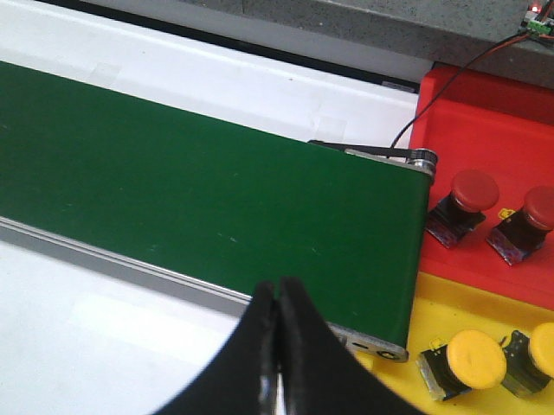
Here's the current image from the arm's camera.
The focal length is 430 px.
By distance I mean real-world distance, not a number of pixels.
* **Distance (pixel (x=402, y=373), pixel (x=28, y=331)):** 0.309 m.
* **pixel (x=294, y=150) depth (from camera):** 0.372 m.
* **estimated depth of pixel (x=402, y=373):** 0.345 m.
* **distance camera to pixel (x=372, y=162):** 0.367 m.
